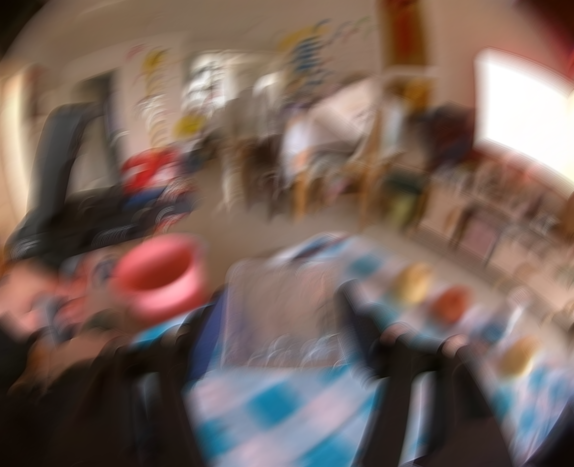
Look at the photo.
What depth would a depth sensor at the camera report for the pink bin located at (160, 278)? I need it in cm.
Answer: 53.5 centimetres
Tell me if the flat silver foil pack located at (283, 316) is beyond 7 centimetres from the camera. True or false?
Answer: True
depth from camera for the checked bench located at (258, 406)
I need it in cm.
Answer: 22.9 centimetres
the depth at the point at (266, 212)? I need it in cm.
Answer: 173.5 centimetres
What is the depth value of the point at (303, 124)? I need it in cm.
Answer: 126.5 centimetres
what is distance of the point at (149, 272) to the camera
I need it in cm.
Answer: 50.7 centimetres
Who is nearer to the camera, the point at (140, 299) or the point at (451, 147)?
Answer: The point at (140, 299)
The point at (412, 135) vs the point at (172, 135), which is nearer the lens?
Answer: The point at (412, 135)
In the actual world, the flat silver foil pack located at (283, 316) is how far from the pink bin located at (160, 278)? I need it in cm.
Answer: 55.6 centimetres
